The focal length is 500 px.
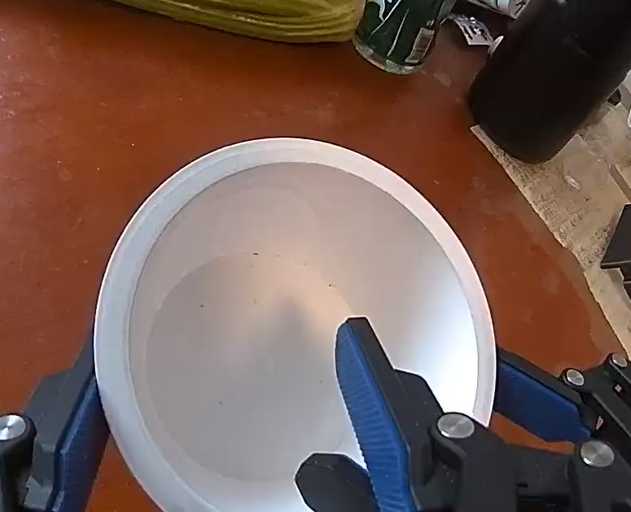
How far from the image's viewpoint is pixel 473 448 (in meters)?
0.079

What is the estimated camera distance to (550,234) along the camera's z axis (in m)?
0.371

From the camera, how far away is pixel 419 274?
0.493ft

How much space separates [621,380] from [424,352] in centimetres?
7.4

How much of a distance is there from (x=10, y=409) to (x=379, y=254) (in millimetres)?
161

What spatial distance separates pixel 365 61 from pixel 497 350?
12.13 inches

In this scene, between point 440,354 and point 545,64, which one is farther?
point 545,64

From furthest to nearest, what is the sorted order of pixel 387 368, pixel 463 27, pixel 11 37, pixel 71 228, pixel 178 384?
pixel 463 27, pixel 11 37, pixel 71 228, pixel 178 384, pixel 387 368

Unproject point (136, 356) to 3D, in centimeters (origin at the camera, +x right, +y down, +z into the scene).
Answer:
(-3.9, 2.3, 10.4)

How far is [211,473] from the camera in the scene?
0.125 metres

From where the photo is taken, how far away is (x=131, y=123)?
0.270m

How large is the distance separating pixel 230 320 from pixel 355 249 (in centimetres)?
4.4

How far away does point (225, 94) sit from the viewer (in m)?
0.309

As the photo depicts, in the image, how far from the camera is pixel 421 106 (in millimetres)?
385

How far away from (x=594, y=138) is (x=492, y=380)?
0.466m

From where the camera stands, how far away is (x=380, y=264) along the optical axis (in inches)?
6.12

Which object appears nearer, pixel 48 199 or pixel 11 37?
pixel 48 199

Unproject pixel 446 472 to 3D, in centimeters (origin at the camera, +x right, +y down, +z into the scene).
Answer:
(2.3, 3.7, 7.8)

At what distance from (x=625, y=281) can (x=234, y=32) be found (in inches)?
14.60

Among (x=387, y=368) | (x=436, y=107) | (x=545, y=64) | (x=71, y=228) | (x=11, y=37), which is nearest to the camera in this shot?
(x=387, y=368)

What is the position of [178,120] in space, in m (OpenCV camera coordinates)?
(-0.081, -0.081, 0.284)

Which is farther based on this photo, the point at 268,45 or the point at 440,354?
the point at 268,45

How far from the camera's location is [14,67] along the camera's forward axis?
255 millimetres
